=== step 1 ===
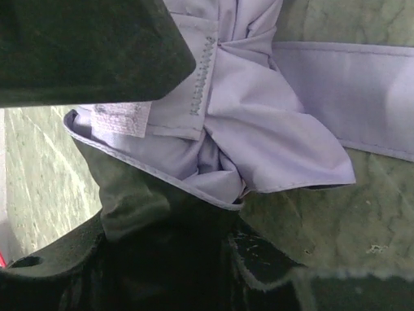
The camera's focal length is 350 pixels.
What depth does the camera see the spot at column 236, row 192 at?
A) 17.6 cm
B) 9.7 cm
B
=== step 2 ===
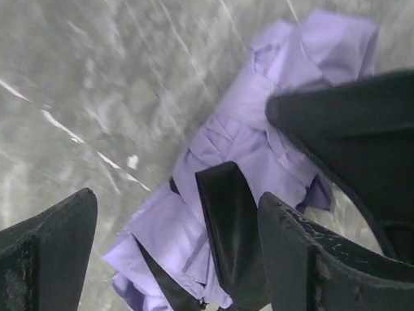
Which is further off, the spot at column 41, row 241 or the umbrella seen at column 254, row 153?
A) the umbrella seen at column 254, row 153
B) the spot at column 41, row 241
A
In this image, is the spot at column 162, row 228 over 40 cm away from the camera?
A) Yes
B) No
B
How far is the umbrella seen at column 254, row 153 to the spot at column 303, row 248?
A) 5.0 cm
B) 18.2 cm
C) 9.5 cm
C
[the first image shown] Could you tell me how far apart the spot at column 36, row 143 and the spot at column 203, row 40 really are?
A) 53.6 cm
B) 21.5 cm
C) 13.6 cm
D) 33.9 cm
D
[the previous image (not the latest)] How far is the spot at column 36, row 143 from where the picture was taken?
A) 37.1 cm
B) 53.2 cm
A
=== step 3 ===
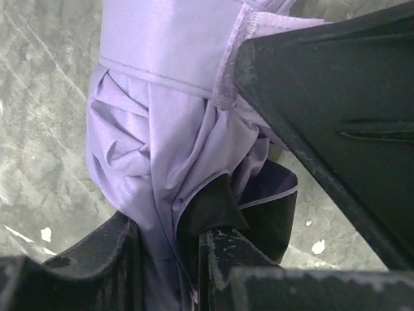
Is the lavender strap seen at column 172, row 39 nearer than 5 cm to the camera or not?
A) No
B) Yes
A
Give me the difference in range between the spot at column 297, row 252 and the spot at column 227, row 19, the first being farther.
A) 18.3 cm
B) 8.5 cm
B
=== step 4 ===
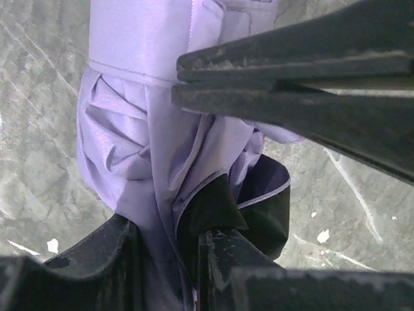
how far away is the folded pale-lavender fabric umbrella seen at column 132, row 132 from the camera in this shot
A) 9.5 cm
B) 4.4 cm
A
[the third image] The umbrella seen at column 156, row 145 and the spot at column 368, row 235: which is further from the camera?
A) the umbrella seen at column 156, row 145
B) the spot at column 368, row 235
A
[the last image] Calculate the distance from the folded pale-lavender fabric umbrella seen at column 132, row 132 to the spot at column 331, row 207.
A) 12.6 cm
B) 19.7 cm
A
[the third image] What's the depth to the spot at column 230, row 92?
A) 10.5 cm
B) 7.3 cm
A
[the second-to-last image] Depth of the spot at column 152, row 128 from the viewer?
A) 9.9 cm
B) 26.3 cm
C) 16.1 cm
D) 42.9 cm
A
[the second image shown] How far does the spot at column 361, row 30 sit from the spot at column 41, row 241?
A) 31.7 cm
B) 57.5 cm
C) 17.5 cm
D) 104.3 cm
C
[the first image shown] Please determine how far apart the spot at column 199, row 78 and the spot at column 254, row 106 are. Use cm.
1.6 cm
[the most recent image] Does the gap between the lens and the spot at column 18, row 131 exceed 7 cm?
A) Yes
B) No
A
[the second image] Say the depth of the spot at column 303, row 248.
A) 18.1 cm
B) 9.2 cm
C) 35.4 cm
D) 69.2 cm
B
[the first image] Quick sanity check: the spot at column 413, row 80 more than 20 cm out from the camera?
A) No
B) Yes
A
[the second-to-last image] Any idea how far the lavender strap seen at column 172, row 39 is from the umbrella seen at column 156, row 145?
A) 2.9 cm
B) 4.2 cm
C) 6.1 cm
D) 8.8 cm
A
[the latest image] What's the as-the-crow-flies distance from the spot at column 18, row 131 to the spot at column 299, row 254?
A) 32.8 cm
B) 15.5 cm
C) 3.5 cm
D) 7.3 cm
B
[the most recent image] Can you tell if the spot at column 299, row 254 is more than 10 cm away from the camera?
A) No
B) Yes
B
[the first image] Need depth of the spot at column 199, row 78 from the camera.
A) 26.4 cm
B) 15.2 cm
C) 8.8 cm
C
